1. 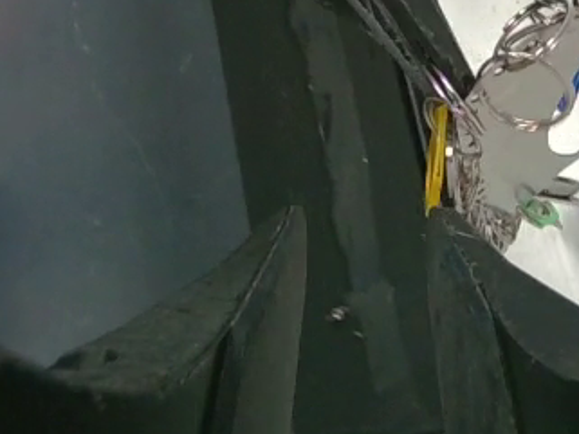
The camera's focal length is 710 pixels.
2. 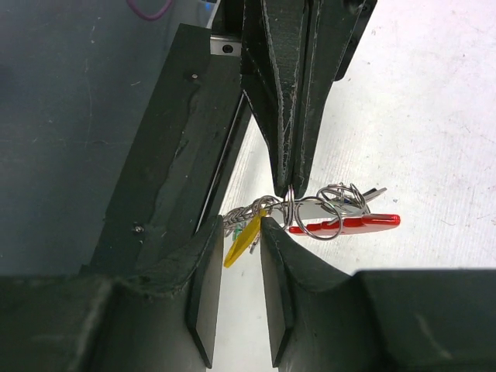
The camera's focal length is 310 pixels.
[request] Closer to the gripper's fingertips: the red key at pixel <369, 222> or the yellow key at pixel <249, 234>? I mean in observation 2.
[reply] the yellow key
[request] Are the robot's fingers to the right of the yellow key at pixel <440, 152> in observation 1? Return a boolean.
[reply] false
